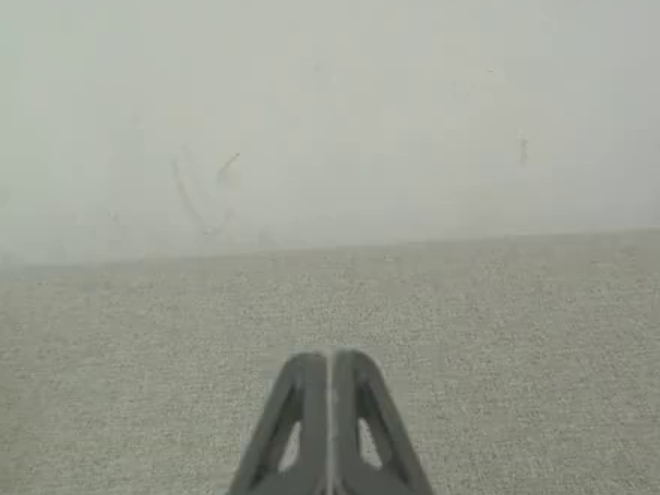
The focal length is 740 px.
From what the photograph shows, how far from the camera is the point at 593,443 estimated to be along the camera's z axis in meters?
0.28

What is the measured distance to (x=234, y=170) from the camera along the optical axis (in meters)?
0.59

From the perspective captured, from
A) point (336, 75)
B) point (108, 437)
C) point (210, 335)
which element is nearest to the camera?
point (108, 437)

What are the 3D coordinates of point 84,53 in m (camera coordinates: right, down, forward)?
(-0.174, -0.137, 0.545)

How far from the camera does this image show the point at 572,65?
1.793 ft

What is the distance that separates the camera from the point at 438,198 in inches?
23.75

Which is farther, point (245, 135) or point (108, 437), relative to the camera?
point (245, 135)

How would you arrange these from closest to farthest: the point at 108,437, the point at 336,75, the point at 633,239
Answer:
the point at 108,437, the point at 633,239, the point at 336,75

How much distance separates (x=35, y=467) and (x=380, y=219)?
0.37 m

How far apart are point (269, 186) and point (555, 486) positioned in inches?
15.17

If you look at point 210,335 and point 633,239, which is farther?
point 633,239

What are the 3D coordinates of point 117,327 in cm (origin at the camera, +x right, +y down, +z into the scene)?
(-11.1, 4.3, 38.9)

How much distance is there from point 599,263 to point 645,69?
209 mm

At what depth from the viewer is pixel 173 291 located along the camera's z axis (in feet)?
1.38

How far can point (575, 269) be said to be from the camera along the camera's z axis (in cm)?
40.9

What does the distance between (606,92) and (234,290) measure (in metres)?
0.33

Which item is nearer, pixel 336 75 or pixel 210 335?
pixel 210 335

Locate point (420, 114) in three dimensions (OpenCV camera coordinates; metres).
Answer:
(0.069, -0.099, 0.567)

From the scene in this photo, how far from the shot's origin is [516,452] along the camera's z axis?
0.28 meters

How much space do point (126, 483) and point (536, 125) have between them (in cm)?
41.5

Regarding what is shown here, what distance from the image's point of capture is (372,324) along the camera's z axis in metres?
0.37

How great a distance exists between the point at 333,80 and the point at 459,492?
0.36 m

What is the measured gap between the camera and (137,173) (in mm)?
594
